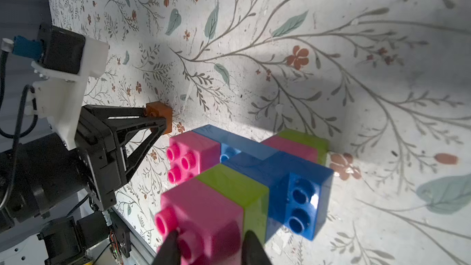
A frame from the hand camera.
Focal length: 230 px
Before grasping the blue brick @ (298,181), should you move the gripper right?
Yes.
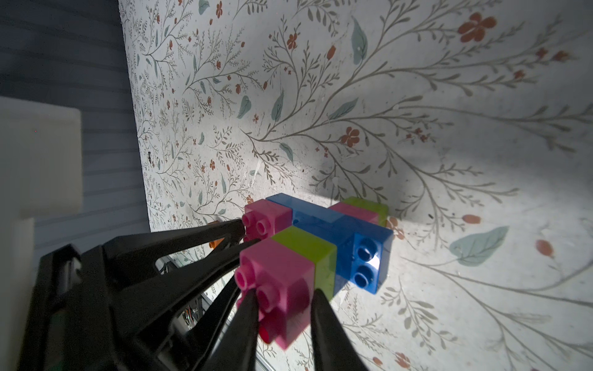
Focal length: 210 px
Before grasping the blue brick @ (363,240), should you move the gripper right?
Yes.
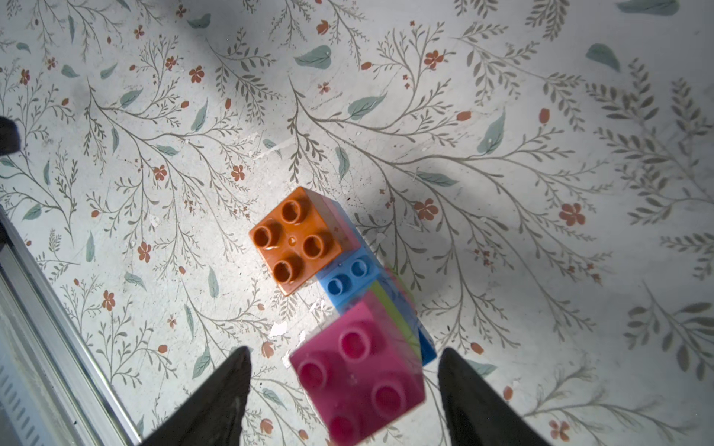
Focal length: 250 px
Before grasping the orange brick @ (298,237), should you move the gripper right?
No.
